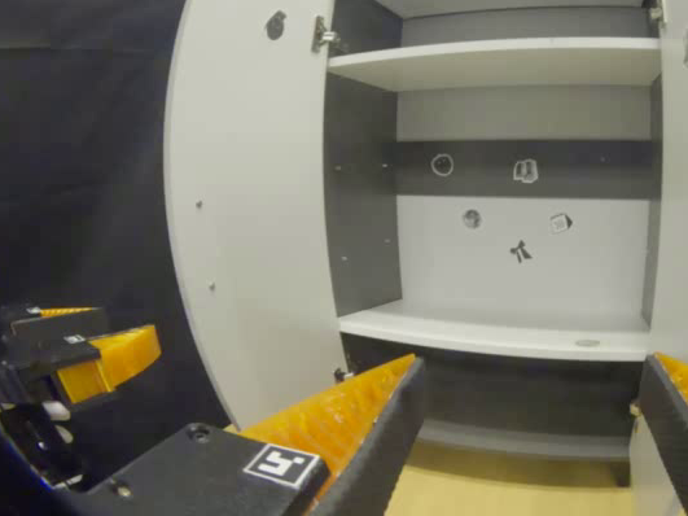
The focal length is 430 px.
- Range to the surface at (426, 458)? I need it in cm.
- 79.8 cm
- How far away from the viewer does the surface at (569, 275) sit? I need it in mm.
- 766 mm
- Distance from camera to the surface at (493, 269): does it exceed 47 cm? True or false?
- true
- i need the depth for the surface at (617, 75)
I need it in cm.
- 50.1 cm
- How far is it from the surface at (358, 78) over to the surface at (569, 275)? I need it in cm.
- 61.4 cm
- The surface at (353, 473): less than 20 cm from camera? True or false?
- true
